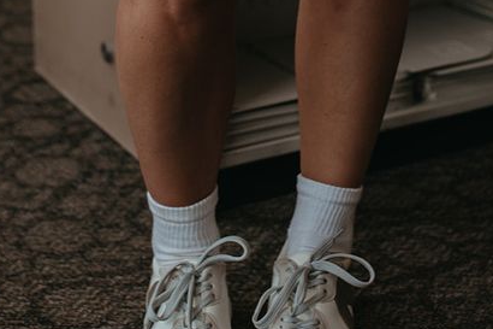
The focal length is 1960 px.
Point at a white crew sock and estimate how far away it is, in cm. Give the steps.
Location: (321, 216)
Opposite edges: (285, 256), (361, 186)
Apparent size = sqrt((361 - 285)^2 + (256 - 186)^2) = 103 px
Physical size ≈ 9.4 cm
Distance = focal length * physical size / apparent size = 1960 * 9.4 / 103 = 178.9 cm
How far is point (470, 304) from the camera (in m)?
1.940
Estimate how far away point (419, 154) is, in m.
2.313
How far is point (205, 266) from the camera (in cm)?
174.1
